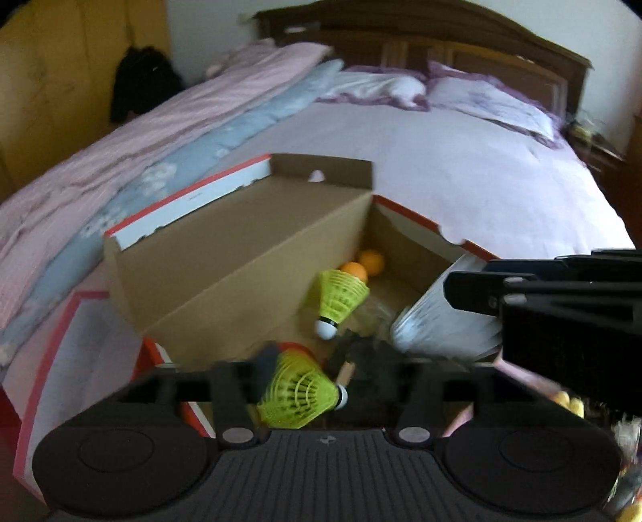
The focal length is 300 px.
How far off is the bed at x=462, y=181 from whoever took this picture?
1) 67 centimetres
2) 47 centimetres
1
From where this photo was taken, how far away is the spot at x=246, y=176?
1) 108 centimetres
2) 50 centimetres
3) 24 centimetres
2
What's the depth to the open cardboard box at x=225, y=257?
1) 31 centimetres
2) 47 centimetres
1
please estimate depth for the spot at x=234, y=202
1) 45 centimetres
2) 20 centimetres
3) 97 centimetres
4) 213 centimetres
1
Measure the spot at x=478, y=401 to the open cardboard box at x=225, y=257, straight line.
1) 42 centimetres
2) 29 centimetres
2
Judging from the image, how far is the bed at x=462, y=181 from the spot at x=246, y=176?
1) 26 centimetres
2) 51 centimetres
2
